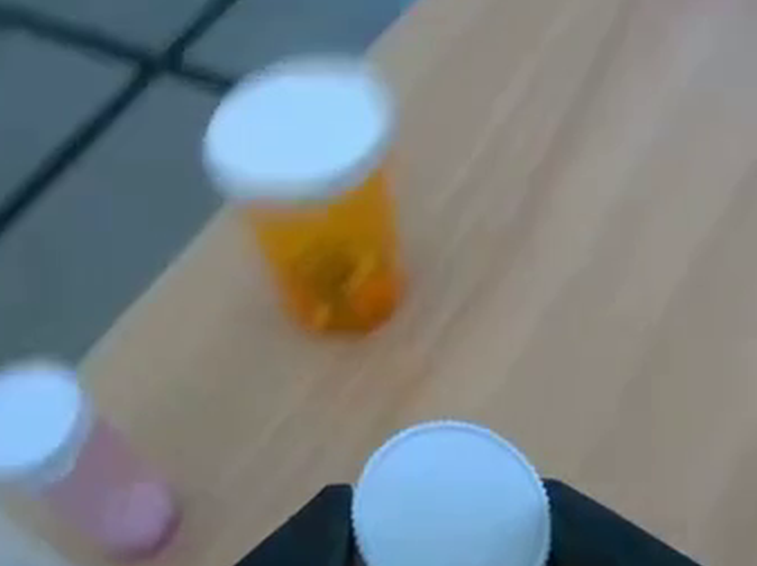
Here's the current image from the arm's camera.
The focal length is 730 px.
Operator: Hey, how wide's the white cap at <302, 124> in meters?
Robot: Maybe 0.046 m.
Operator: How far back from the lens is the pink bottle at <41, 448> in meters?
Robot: It's about 0.147 m away.
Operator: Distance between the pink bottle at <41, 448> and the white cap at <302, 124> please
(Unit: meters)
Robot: Estimated: 0.096 m.
